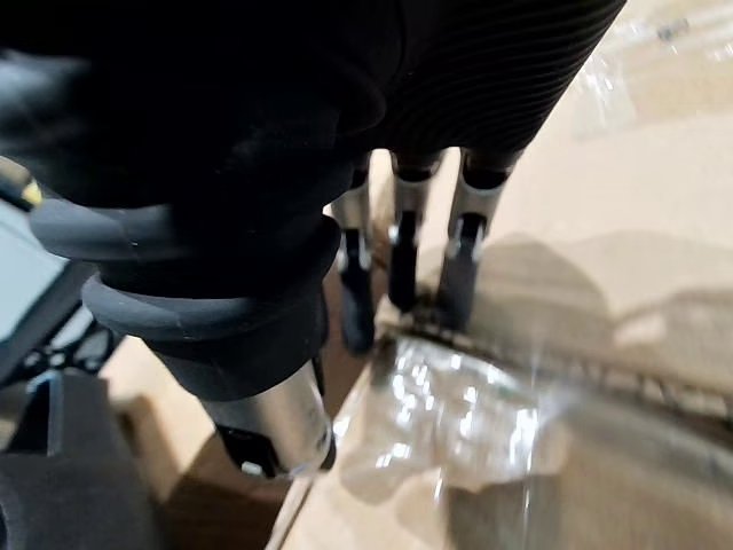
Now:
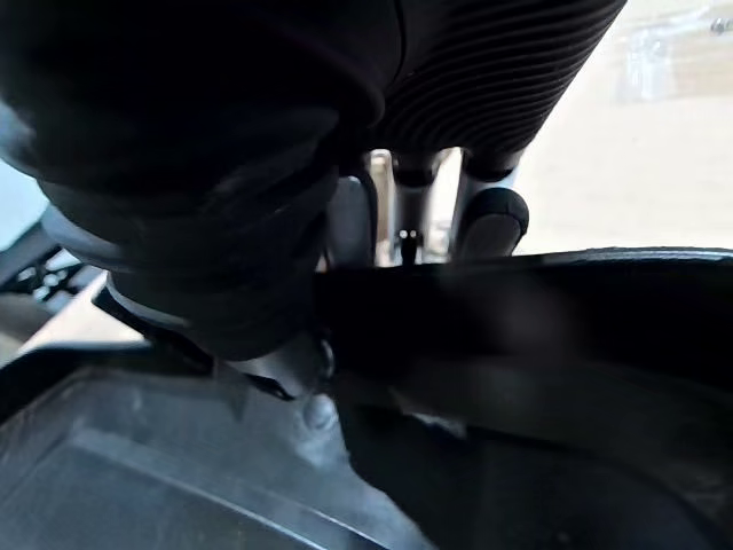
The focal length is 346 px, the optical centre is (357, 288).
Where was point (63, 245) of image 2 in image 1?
on the gripper
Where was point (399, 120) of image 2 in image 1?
on the gripper
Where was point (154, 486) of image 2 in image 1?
out of view
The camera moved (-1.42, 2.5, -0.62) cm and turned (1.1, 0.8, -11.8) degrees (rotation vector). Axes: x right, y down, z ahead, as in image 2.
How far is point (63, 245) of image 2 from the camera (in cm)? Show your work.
Match in image 1: it moves with the camera, so can't triangulate
Depth by eye ≈ 6.1 cm
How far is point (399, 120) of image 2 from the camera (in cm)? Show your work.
Match in image 1: it moves with the camera, so can't triangulate
Depth by eye ≈ 7.4 cm
